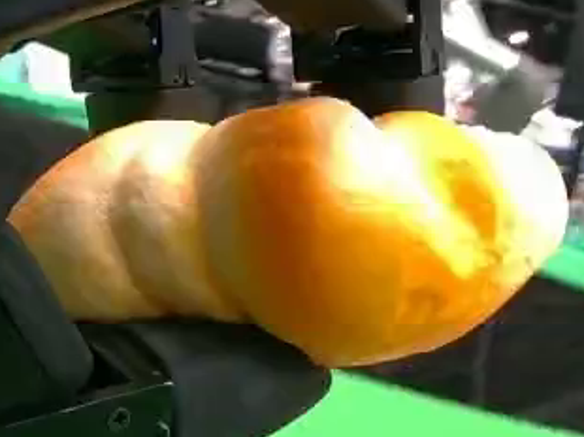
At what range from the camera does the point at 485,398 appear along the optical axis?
884 mm

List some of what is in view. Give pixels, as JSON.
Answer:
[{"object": "loaf", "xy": [306, 228]}]

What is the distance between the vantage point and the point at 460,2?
1.798m

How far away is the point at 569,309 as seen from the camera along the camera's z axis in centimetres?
90.6

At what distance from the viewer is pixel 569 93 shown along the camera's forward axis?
8.524 feet

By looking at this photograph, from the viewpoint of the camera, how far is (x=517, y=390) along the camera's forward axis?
34.96 inches
